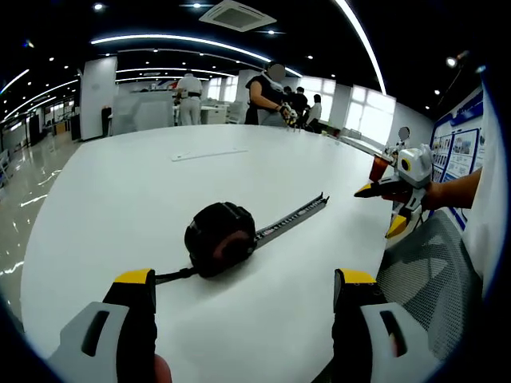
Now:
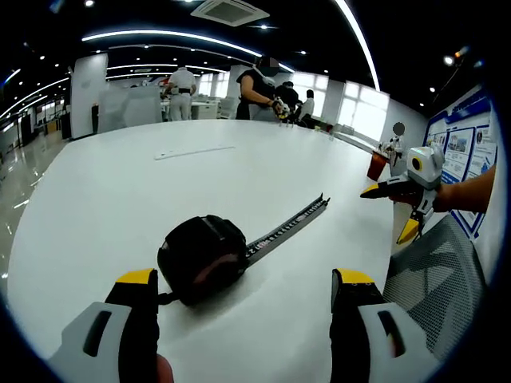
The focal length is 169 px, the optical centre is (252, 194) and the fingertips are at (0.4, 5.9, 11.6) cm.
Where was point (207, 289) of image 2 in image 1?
[222, 262]
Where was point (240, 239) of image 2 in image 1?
[251, 221]
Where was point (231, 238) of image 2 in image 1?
[245, 218]
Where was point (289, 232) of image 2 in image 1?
[291, 223]
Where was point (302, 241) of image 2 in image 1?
[302, 232]
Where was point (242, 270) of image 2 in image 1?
[251, 249]
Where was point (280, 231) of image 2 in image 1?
[283, 222]
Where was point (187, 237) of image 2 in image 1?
[210, 217]
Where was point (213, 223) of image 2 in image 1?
[230, 207]
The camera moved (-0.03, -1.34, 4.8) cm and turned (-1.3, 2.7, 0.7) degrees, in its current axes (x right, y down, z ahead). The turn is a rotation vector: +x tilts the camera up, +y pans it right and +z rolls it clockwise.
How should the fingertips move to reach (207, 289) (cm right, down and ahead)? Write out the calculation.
Same point in image 1: (222, 262)
Lens distortion: too large to triangulate
Depth ~ 13.7 cm
Right of the camera ~ -4.2 cm
Down from the camera ~ 8.9 cm
Offset = (right, down, depth) - fingertips = (-4.2, 8.9, 13.7) - (0.4, 5.9, 11.6) = (-4.6, 3.0, 2.1) cm
If I closed now, would that point be between the fingertips? no
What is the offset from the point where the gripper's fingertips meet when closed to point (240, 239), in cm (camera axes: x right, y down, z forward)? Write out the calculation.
Same point in image 1: (251, 221)
Lens distortion: small
With the camera's turn undone = (251, 221) rotated by (1.3, -2.7, -0.7) degrees = (243, 217)
Disparity in y = 217 - 239 = -22 px
Pixels from centre = 217 - 194 = 23 px
Depth = (focal length * move down - pixels from centre * move ahead) / disparity = (169 * (-1.34) - 23 * 4.8) / (-22) = (-226.46 - 110.4) / (-22) = -336.86 / (-22) = 15.3 cm
Right of the camera = (x - centre x) * depth / focal length = (240 - 252) * 15.3 / 169 = -1.1 cm
Down from the camera = (y - centre y) * depth / focal length = (239 - 194) * 15.3 / 169 = 4.1 cm
Offset = (right, down, depth) - fingertips = (-1.1, 4.1, 15.3) - (0.4, 5.9, 11.6) = (-1.5, -1.8, 3.7) cm
If I closed now, would that point be between the fingertips? no
